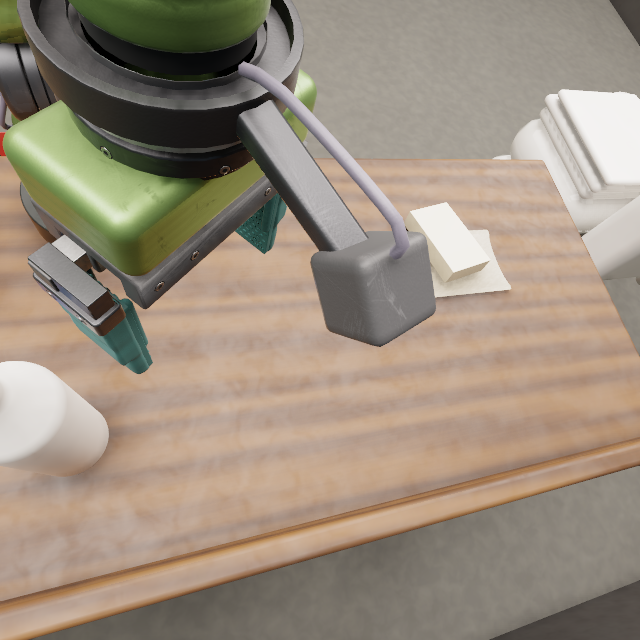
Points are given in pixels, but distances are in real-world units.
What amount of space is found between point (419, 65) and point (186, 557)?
2.458 metres

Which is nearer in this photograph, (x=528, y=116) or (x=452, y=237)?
(x=452, y=237)

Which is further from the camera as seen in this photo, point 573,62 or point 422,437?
point 573,62

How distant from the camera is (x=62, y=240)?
5.92 inches

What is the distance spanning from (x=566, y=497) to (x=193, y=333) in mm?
1481

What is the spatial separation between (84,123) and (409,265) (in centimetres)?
9.4

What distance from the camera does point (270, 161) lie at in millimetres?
107

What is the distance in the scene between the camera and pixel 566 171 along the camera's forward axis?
1.427 metres

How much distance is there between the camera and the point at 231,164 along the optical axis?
0.409 ft

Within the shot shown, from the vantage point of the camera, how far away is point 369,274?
0.098 m

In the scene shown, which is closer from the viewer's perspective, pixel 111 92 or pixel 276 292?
pixel 111 92

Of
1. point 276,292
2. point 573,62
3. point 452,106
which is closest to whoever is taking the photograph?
point 276,292

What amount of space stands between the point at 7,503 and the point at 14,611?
12.2 centimetres

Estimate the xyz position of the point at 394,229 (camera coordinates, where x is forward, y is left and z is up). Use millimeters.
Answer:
(94, -16, 20)

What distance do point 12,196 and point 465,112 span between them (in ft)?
7.016

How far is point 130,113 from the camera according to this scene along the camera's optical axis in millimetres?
99

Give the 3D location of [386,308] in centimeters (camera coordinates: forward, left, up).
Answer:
(10.3, -1.6, 0.3)

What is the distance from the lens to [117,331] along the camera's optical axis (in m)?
0.170

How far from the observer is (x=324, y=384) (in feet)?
1.927

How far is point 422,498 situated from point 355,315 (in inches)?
17.81

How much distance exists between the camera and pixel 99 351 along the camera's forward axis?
0.534 m

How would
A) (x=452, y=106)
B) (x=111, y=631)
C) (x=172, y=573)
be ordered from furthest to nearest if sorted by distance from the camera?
(x=452, y=106), (x=111, y=631), (x=172, y=573)

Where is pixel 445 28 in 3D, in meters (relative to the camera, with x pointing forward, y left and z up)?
(2.406, -0.707, 1.641)
